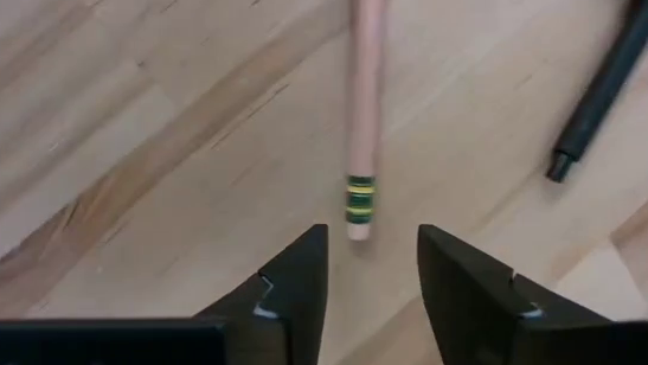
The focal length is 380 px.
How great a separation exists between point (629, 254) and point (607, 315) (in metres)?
0.026

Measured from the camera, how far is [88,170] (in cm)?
10.3

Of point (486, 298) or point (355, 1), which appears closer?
point (486, 298)

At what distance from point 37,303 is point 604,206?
0.606 feet

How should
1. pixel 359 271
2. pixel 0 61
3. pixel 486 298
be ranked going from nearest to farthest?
pixel 486 298 → pixel 0 61 → pixel 359 271

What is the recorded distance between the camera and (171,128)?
10.5 centimetres

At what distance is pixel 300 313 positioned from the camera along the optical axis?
2.59 inches

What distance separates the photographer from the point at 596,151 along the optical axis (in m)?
0.130

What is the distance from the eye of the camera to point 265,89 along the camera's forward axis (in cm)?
10.7

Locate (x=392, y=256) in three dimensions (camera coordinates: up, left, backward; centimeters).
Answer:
(-2.4, -2.2, -12.3)

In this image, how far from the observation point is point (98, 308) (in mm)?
111

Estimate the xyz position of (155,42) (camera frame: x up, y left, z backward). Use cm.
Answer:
(3.6, 4.3, -10.0)

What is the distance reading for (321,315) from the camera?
0.303 ft

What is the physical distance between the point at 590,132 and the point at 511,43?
4.1 cm

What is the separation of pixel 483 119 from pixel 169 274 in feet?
0.349

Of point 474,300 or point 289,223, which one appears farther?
point 289,223

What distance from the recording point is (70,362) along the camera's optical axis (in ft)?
0.118

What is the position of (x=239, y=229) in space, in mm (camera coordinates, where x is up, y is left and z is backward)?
(-14, 24, -113)

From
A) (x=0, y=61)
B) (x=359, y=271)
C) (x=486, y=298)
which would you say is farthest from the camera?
(x=359, y=271)

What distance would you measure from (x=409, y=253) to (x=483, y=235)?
2.7cm

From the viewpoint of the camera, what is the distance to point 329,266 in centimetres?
12.0

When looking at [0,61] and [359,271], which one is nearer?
[0,61]

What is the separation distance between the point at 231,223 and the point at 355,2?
0.236 ft
